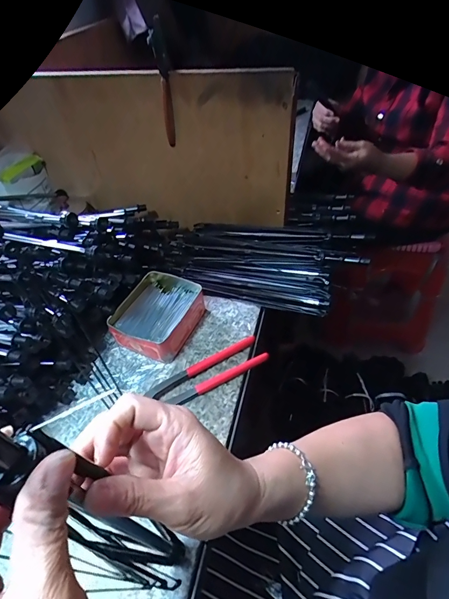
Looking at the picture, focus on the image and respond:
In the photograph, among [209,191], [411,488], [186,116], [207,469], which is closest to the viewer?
[207,469]

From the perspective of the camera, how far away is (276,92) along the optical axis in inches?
18.13

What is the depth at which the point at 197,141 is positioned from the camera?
585 millimetres

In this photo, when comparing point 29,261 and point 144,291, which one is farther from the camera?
point 144,291

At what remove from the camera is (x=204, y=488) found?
20.1 centimetres

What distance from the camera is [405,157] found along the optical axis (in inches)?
27.88

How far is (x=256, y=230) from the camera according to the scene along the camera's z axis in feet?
2.052

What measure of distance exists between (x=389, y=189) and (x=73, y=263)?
78.9cm

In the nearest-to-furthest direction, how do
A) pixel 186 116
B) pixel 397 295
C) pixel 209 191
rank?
pixel 186 116 → pixel 209 191 → pixel 397 295

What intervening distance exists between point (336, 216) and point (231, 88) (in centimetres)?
30.0

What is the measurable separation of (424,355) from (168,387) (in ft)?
4.271

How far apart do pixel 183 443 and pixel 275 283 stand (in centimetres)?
36.9

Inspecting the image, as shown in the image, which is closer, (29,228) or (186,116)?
(29,228)

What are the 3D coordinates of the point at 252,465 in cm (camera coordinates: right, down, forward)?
(2.0, 12.0, 24.9)

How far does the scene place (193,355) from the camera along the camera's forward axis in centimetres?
48.9

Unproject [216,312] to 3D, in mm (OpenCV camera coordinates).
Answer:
(-12, 21, 541)

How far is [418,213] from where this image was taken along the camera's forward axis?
3.078ft

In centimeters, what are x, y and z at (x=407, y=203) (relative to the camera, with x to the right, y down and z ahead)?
(48.1, -25.3, 90.6)

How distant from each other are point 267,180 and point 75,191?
400 mm

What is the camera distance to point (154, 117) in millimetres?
570

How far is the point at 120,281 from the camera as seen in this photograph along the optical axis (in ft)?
1.565

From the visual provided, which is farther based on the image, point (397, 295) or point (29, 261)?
point (397, 295)

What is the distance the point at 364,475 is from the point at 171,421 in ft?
0.561
